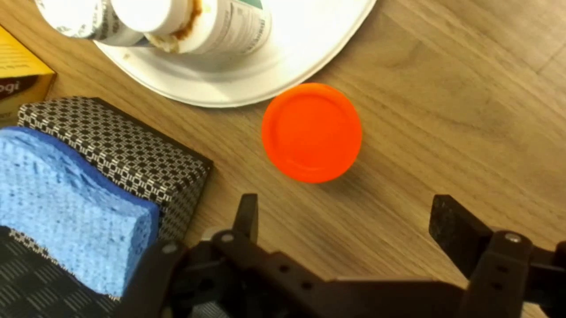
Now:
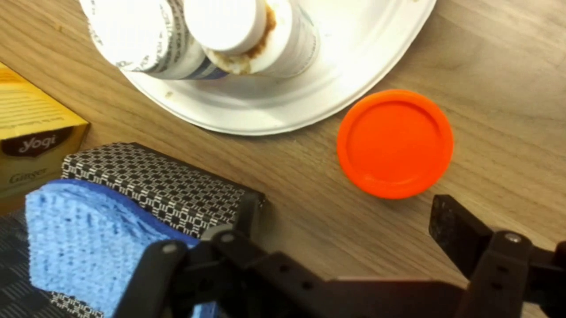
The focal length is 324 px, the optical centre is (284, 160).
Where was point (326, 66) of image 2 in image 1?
[274, 48]
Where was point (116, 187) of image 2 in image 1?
[66, 140]
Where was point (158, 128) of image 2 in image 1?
[120, 87]
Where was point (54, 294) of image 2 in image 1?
[12, 228]
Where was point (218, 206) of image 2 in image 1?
[159, 168]
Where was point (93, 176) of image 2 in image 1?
[45, 126]
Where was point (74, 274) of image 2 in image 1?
[23, 213]
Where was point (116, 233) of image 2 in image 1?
[58, 182]
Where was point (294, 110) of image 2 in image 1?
[240, 87]
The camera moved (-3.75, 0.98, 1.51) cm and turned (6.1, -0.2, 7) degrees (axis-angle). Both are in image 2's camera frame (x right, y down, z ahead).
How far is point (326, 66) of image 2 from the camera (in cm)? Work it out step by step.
Same point in image 1: (274, 48)
Lens distortion: small
With the camera's turn undone = (274, 48) rotated by (-6.1, 0.2, -7) degrees = (264, 87)
Shift in x = 264 - 326 = -62 px
Pixels from centre = 264 - 284 = -20 px
Depth = (focal length * move right - pixels from centre * move ahead) / shift = (324 * (-3.75) - (-20) * 1.51) / (-62) = (-1215 - (-30.2)) / (-62) = -1184.8 / (-62) = 19.1 cm
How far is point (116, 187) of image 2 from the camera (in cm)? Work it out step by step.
Same point in image 1: (66, 140)
Lens distortion: small
With the camera's turn undone = (66, 140) rotated by (-6.1, 0.2, -7) degrees = (68, 201)
Shift in x = 68 - 116 = -48 px
Pixels from centre = 68 - 284 = -216 px
Depth = (focal length * move right - pixels from centre * move ahead) / shift = (324 * (-3.75) - (-216) * 1.51) / (-48) = (-1215 - (-326.16)) / (-48) = -888.84 / (-48) = 18.5 cm
